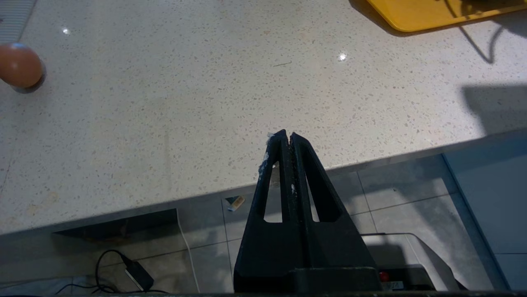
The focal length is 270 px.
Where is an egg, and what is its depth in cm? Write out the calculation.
Location: (20, 65)
Endpoints: (22, 44), (22, 88)
Size in the image = 88 − 44 = 44 px
Actual size ≈ 5.3 cm
Depth = focal length × actual size ÷ size in the image = 270 × 5.3 ÷ 44 = 32.5 cm
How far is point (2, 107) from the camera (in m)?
0.328
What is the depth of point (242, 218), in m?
1.132
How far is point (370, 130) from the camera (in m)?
0.316
